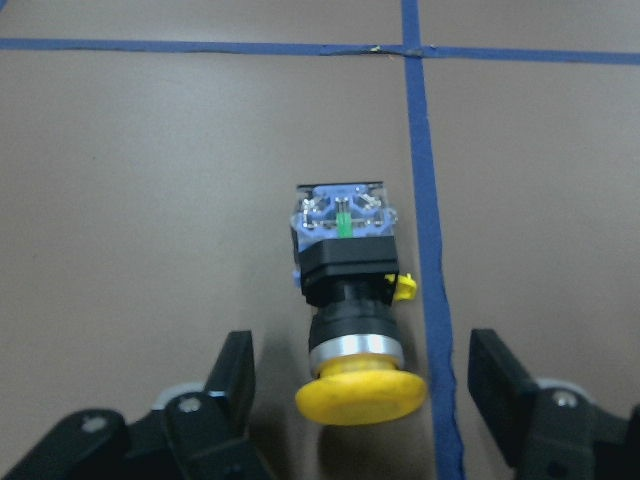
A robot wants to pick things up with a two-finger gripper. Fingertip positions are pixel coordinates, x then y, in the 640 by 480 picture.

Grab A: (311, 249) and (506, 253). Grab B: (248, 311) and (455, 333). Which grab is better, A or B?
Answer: B

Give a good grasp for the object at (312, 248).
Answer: [[264, 308], [442, 302]]

